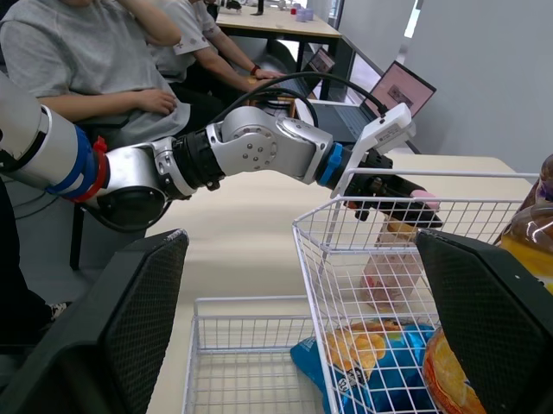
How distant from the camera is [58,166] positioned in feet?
0.941

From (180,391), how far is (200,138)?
0.249 meters

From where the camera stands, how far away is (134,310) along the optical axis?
65mm

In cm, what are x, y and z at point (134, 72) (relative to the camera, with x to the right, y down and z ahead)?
(-47.8, -44.9, 109.7)

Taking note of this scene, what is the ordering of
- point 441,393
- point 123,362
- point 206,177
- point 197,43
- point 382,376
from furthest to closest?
1. point 197,43
2. point 206,177
3. point 382,376
4. point 441,393
5. point 123,362

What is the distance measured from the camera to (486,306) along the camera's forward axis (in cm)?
7.1

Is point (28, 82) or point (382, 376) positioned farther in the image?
point (28, 82)

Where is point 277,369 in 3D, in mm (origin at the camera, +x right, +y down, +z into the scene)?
(-3, 165, 347)

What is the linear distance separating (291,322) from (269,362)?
1.86 inches

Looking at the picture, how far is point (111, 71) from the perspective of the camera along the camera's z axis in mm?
1035

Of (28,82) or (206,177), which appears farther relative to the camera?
(28,82)

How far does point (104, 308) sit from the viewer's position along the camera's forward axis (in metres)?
0.060

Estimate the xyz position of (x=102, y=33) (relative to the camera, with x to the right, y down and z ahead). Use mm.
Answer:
(-530, -527, 994)

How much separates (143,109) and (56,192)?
2.669ft

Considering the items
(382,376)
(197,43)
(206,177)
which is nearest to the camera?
(382,376)

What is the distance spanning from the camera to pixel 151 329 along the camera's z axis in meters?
0.073

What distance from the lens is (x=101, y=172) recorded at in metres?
0.328

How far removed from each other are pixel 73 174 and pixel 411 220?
12.52 inches

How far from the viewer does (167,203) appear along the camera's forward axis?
382 millimetres

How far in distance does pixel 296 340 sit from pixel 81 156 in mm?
284

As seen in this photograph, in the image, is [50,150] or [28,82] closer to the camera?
[50,150]

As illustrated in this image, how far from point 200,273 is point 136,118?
79.2cm

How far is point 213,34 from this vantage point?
1.475 m
